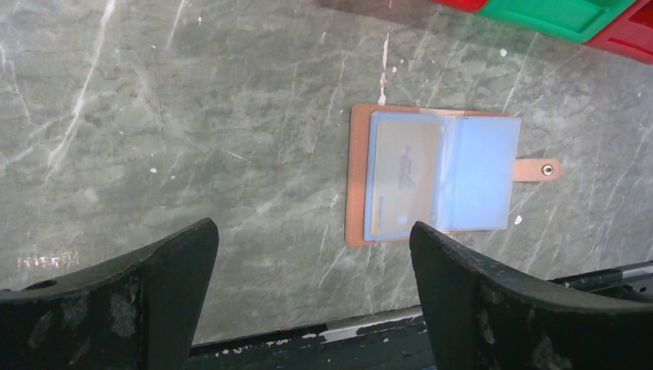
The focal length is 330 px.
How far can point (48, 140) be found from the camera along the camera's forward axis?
170 mm

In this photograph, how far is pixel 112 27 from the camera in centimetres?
17.2

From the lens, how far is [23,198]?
17.1cm

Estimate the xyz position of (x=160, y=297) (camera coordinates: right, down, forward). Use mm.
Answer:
(-49, 33, 98)

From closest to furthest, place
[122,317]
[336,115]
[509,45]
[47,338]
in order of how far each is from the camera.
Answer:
[47,338] → [122,317] → [336,115] → [509,45]

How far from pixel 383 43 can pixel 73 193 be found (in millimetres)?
214

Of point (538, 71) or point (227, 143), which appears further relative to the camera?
point (538, 71)

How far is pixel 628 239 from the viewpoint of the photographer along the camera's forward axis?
422 millimetres

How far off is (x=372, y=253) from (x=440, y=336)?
156 millimetres

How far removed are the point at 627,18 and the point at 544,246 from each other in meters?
0.217

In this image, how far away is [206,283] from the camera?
0.136 m

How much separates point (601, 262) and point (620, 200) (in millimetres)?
79

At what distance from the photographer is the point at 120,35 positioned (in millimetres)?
174

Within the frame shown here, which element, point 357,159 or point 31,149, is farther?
point 357,159

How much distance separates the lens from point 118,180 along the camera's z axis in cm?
18.6

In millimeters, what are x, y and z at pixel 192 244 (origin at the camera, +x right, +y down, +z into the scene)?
(-49, 21, 120)

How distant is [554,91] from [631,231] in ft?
0.832

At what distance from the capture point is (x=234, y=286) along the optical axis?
0.225m

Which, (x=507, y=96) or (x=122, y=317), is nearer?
(x=122, y=317)

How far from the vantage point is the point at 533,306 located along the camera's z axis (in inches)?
2.44

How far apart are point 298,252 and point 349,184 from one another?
0.201ft

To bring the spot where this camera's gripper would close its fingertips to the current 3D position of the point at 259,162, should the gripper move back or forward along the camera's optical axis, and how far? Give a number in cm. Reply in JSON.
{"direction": "forward", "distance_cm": 6.6}

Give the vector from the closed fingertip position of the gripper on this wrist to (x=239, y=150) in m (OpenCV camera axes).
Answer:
(-0.048, -0.040, 0.060)

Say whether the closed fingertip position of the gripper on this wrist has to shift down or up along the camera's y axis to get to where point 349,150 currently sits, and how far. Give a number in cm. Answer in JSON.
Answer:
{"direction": "up", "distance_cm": 4.3}

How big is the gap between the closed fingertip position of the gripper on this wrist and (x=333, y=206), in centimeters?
9.5

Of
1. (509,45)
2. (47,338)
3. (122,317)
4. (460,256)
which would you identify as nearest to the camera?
(47,338)

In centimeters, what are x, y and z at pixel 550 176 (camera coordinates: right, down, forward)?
(22.8, -1.1, 33.4)
